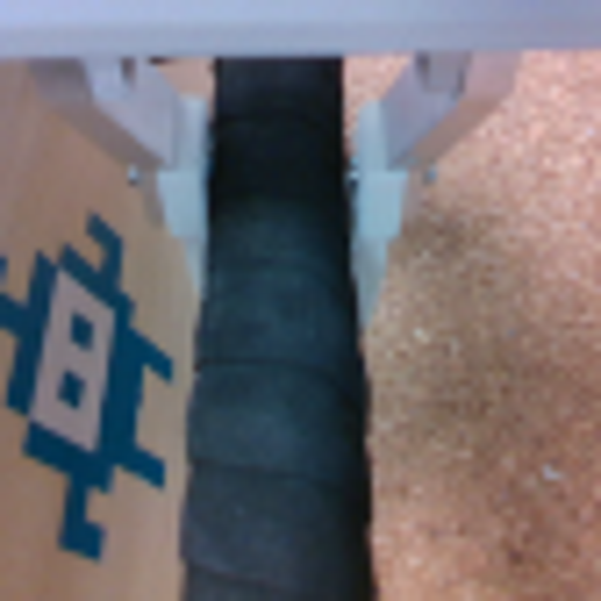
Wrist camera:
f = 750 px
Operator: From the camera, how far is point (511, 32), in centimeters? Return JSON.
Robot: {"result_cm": 8.3}
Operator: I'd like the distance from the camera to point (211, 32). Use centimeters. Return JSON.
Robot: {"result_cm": 8.2}
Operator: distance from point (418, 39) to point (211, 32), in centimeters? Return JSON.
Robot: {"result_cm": 2.3}
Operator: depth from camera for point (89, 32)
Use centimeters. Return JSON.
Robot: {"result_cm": 8.2}
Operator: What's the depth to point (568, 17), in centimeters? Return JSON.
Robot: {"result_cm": 8.1}
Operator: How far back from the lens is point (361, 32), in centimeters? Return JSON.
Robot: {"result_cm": 8.2}
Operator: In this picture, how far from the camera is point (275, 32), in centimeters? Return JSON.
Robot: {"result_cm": 8.2}
